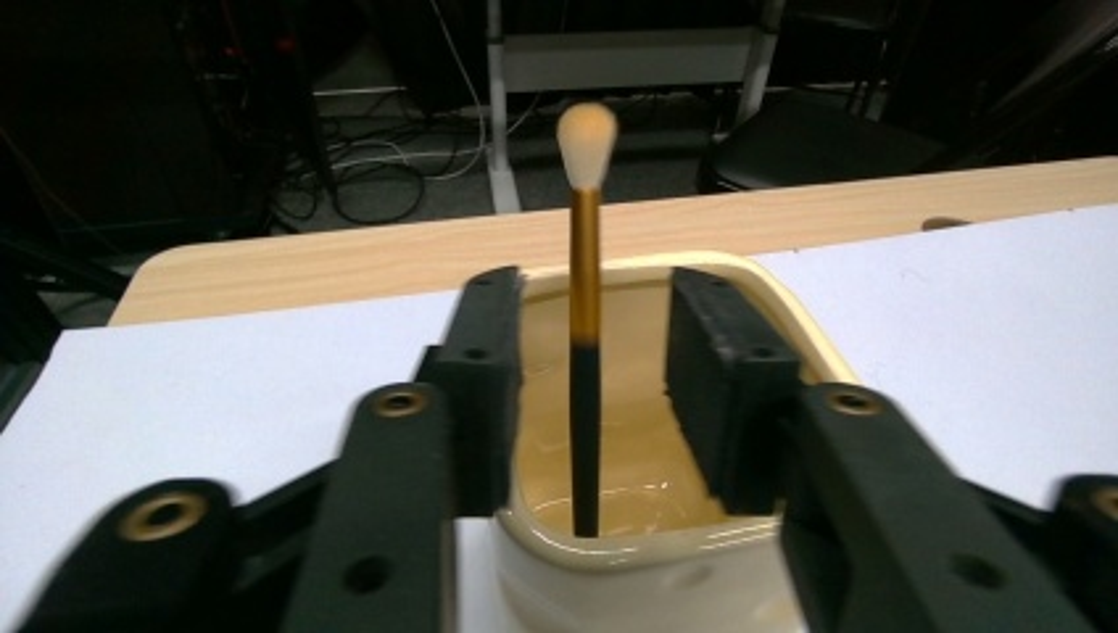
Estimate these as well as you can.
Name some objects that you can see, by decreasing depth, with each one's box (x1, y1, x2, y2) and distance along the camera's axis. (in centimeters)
black chair: [696, 0, 1118, 193]; 95.1 cm
white paper sheet: [0, 206, 1118, 633]; 29.4 cm
cream plastic container: [496, 253, 857, 633]; 9.5 cm

